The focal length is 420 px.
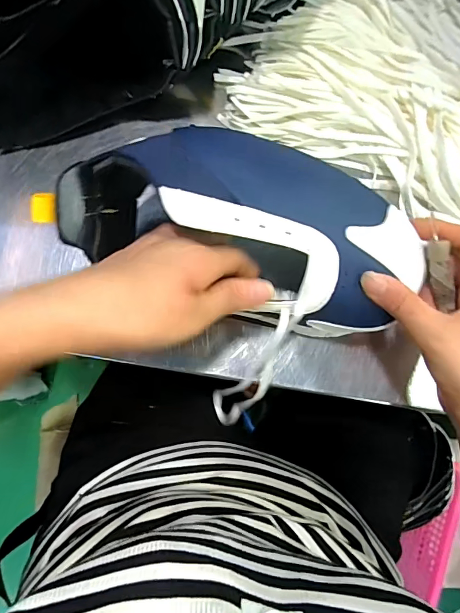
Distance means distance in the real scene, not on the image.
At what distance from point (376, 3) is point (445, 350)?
30.8cm

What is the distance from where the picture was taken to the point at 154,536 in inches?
7.77

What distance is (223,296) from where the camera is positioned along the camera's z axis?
246mm

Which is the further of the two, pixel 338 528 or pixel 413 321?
pixel 338 528

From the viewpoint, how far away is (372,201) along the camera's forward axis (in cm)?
27.9

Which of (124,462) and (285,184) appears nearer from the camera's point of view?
(285,184)

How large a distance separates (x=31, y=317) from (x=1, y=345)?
1.8 centimetres

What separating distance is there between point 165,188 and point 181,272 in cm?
5.3

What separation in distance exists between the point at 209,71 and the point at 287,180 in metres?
0.170

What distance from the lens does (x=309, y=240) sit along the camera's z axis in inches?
10.42

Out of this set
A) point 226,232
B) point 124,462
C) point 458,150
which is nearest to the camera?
point 226,232

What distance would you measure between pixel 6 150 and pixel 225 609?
1.240ft

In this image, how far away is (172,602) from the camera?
164mm

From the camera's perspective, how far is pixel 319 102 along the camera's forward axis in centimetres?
35.2

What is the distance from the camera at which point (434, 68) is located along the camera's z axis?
1.152ft

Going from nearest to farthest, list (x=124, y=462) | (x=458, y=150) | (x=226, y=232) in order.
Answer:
1. (x=226, y=232)
2. (x=458, y=150)
3. (x=124, y=462)

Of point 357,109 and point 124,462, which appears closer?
point 357,109

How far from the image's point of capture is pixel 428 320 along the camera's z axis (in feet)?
0.825

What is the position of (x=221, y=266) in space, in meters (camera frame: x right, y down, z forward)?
(-0.005, -0.025, 0.256)

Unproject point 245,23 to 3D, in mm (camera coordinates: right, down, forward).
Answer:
(14, -259, 383)

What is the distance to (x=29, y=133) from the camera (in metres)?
0.357

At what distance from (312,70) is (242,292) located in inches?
8.97

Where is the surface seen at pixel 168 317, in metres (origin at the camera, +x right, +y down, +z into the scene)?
(-0.032, 0.006, 0.218)
